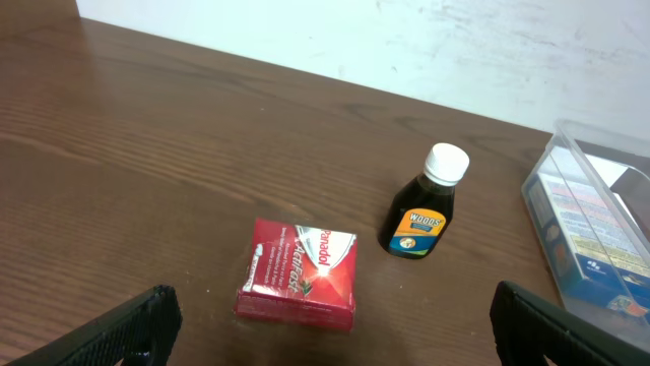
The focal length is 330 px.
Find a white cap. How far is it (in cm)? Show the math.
Position in the image: (448, 159)
Opposite edges: (428, 155), (463, 173)
Size in pixels = sqrt((463 - 428)**2 + (173 - 155)**2) = 39 px
Actual size ~ 2.9 cm
Distance from the camera = focal length * actual size / size in pixels = 330 * 2.9 / 39 = 24.5 cm
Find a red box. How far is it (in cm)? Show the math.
Position in the image: (297, 290)
Opposite edges: (249, 267), (353, 283)
Size in pixels = sqrt((353 - 249)**2 + (283 - 267)**2) = 105 px
Actual size ~ 7.6 cm
Distance from the camera = focal length * actual size / size in pixels = 330 * 7.6 / 105 = 23.9 cm
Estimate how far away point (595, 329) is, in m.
0.066
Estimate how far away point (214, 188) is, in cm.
33.6
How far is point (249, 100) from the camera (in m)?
0.487
